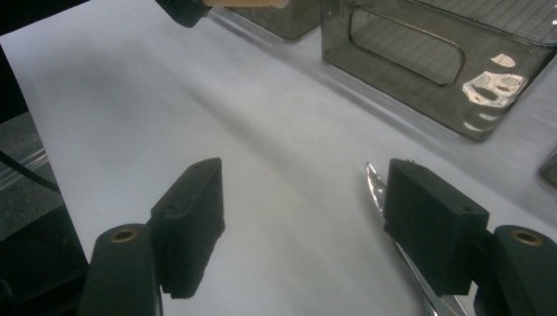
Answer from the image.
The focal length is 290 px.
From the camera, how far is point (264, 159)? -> ~0.210 meters
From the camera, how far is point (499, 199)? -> ~0.172 meters
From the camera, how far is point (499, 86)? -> ~0.158 meters
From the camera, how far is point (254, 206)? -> ~0.190 meters
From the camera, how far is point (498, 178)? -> ~0.180 meters
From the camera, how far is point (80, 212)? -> ~0.204 meters
